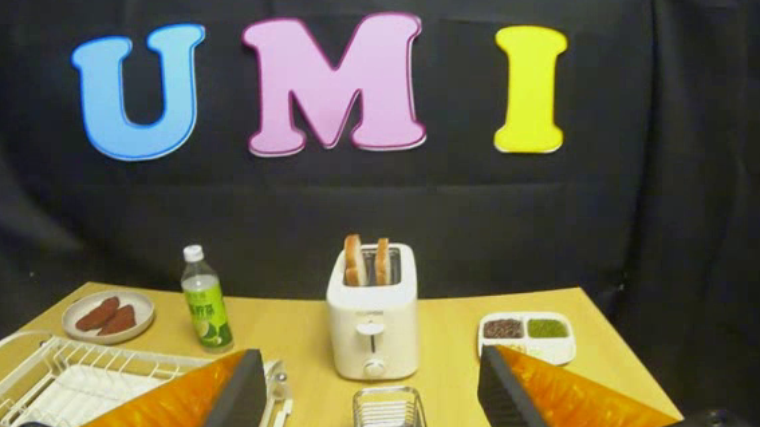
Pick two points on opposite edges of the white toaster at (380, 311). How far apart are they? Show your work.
True span ≈ 11.1 cm
Opposite edges: (329, 314), (416, 310)
Span in the image = √((416 − 329)² + (314 − 310)²) = 87 px
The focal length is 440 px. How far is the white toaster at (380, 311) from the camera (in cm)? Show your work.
Distance = focal length × true span ÷ span in the image = 440 × 11.1 ÷ 87 = 56.1 cm
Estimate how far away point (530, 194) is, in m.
0.891
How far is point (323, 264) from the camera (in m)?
0.892
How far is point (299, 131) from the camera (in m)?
0.838
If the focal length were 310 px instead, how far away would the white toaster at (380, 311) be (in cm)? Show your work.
Distance = focal length × true span ÷ span in the image = 310 × 11.1 ÷ 87 = 39.6 cm
